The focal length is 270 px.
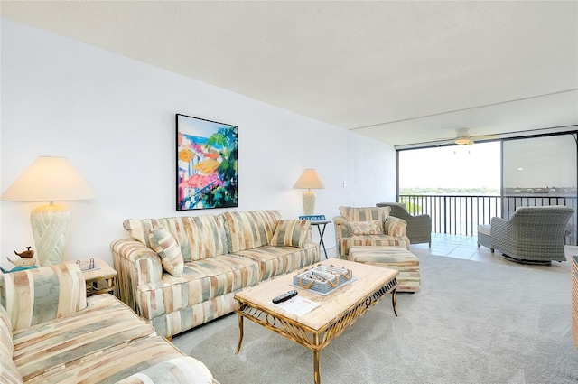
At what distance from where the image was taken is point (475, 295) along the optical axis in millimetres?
2689

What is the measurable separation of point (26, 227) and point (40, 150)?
0.59m

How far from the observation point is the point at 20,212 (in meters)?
1.98

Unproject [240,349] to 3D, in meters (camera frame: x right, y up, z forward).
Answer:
(-0.33, -1.07, 1.82)

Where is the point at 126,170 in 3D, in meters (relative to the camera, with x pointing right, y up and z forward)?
(-1.51, 0.20, 2.49)

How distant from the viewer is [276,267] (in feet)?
8.75

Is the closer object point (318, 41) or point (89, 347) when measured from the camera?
point (89, 347)

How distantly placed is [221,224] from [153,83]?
5.19ft

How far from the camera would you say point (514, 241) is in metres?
3.86

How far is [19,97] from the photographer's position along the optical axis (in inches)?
77.3

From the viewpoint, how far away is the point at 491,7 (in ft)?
5.79

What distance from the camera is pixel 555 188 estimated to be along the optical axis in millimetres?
5188

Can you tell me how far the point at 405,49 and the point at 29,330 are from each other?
3130 mm

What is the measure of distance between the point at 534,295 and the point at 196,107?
406cm

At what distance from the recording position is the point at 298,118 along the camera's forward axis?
432cm

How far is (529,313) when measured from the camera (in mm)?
2305

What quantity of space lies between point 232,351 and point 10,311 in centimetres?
121

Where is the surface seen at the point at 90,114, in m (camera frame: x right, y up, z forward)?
(-1.69, 0.66, 2.28)

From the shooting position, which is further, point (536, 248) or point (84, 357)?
point (536, 248)

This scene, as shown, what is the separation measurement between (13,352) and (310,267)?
5.72 feet

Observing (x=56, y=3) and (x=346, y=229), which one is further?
(x=346, y=229)

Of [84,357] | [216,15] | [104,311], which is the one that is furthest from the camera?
[216,15]

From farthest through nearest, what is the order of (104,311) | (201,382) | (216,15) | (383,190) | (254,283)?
(383,190) → (254,283) → (216,15) → (104,311) → (201,382)
